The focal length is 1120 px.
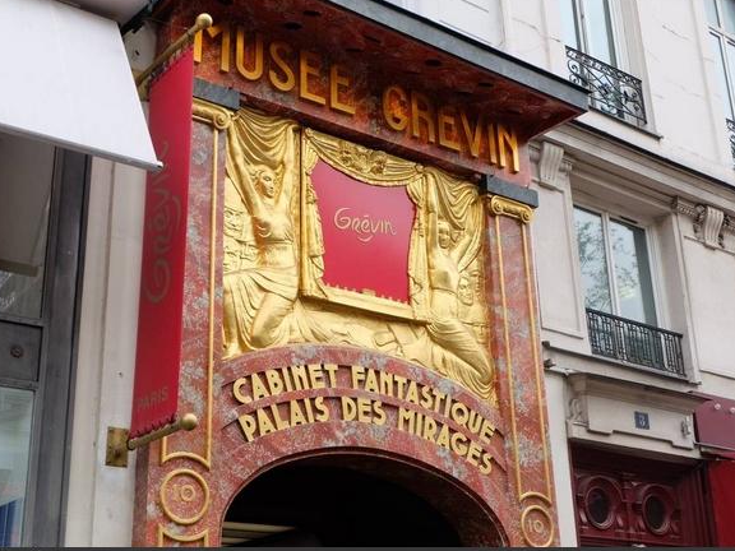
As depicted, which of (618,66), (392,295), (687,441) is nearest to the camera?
(392,295)

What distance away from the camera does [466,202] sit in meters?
8.85

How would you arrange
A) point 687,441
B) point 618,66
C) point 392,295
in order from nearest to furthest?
point 392,295 → point 687,441 → point 618,66

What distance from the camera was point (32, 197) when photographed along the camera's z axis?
710 cm

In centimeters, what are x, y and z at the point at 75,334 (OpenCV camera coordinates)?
(-175, 36, 673)

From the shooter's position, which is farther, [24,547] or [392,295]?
[392,295]

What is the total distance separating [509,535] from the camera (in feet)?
26.0

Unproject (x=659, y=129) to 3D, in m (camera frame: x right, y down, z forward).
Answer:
(2.89, -1.45, 11.18)

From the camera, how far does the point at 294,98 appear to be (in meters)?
7.97

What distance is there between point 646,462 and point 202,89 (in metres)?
5.01

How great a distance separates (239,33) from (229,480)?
10.1ft

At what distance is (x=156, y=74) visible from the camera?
23.8 feet

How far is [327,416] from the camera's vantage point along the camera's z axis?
7.34m

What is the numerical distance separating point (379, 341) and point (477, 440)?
1.02 m

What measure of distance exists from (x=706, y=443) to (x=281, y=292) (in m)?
4.53

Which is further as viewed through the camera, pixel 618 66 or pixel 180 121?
pixel 618 66

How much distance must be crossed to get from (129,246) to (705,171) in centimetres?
656

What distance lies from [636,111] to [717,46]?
8.18 feet

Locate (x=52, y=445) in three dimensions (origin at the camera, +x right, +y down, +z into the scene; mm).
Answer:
(-1806, 978, 6432)

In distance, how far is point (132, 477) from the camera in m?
6.57

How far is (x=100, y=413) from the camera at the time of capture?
660 centimetres

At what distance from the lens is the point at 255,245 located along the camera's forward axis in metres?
7.55

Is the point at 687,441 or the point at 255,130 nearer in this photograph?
the point at 255,130
